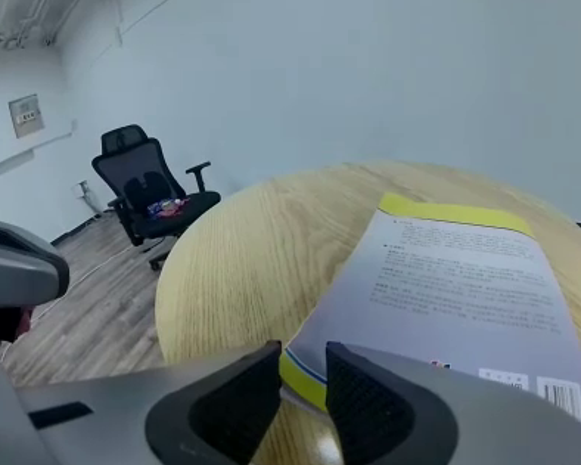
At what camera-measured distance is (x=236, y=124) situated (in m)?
1.674

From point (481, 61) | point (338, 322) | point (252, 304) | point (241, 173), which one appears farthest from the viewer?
point (241, 173)

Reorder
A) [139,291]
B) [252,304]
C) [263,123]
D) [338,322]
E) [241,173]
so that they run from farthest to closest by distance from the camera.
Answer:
[241,173], [263,123], [139,291], [252,304], [338,322]

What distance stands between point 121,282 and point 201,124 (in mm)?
1451

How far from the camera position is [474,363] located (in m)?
0.092

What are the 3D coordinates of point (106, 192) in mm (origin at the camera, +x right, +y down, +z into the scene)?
(-2779, -607, 2835)

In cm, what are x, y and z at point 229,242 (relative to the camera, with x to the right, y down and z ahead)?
(-7.8, 1.3, 27.9)

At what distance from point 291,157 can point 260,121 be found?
36.2 centimetres

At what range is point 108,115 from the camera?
6.971 ft

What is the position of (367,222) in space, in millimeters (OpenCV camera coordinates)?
(97, -13, 268)

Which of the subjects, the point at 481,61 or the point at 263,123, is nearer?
the point at 481,61

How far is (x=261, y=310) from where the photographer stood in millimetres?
175

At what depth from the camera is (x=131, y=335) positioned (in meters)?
1.043

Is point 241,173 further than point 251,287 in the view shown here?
Yes

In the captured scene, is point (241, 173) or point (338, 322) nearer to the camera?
point (338, 322)

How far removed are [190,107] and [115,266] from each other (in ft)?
5.069

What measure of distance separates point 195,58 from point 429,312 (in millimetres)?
2175

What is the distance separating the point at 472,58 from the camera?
2.870 feet

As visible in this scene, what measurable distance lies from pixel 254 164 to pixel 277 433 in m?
1.865

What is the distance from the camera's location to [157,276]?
1.474 meters

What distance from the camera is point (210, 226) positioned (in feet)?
1.083

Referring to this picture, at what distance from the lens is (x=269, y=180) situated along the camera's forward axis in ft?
1.596

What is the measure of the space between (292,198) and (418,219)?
209mm
